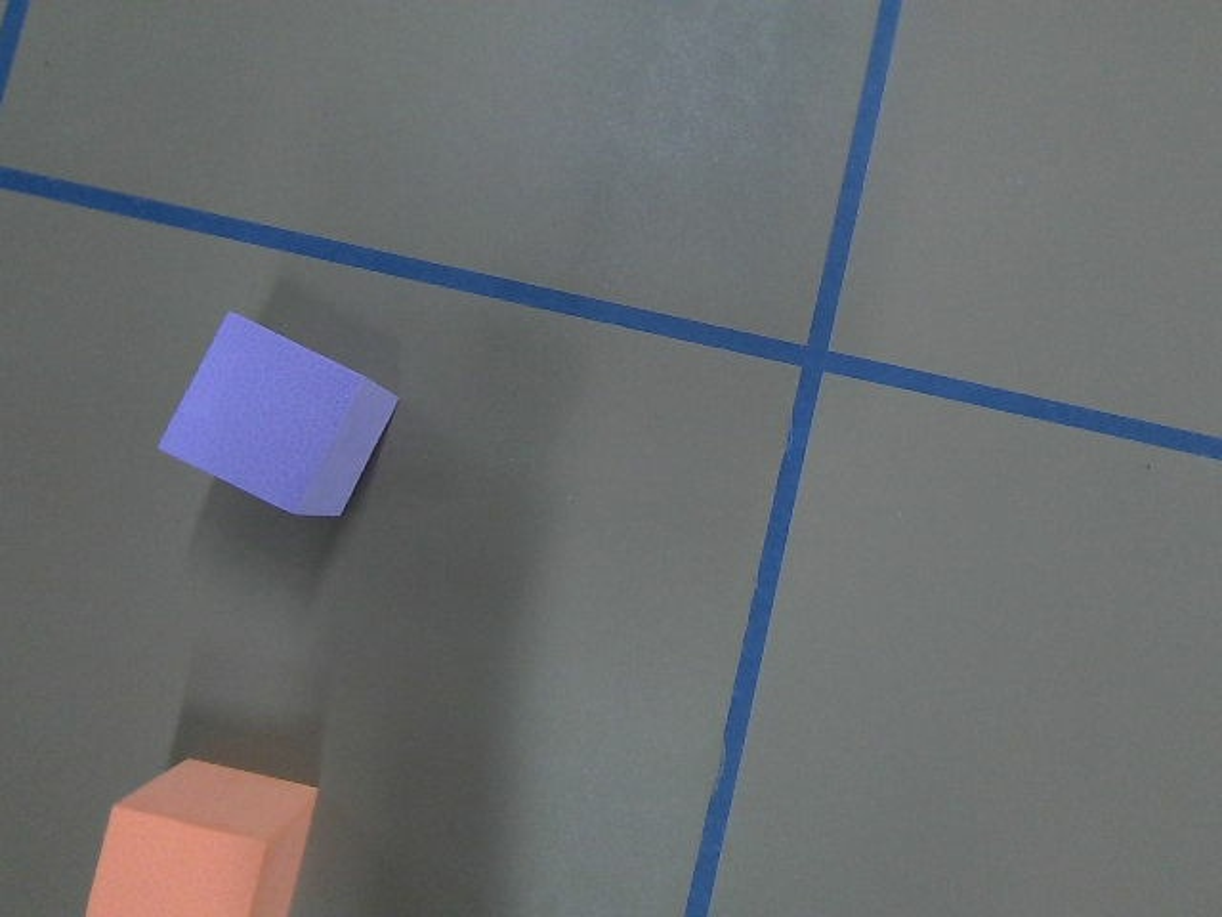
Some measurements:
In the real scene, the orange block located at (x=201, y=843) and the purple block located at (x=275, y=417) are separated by 0.164 meters, point to point.
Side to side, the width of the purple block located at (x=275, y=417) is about 0.078 meters.
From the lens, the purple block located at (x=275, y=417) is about 0.345 meters away.
